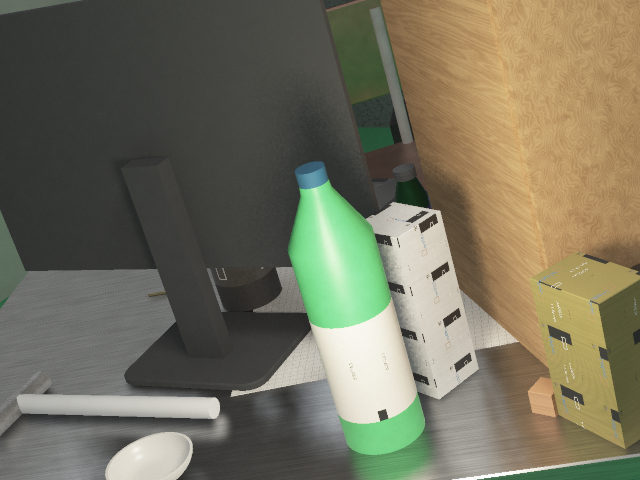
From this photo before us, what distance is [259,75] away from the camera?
4.085ft

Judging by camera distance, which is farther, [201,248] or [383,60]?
[383,60]

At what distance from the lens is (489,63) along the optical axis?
1.093 metres

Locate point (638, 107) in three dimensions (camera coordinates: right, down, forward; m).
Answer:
(0.313, -0.130, 1.120)

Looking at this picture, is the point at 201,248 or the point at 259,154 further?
the point at 201,248

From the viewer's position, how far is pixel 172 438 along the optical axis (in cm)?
128.8

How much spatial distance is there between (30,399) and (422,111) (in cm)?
61.6

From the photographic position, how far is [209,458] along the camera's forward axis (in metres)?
1.268

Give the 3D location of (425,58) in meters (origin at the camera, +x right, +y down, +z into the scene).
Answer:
(0.117, -0.202, 1.269)

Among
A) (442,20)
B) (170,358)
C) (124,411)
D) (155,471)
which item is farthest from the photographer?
(170,358)

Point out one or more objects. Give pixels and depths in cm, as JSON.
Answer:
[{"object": "box", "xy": [593, 343], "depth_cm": 105.9}, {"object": "hammer", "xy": [100, 404], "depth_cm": 140.1}]

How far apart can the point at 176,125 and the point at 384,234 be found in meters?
0.304

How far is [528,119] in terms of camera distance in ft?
3.571

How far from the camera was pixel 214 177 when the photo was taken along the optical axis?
4.410 feet

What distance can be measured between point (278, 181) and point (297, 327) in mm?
245

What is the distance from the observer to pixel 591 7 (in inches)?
42.12

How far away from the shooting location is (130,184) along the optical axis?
1.373 metres

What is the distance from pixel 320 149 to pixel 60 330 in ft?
2.036
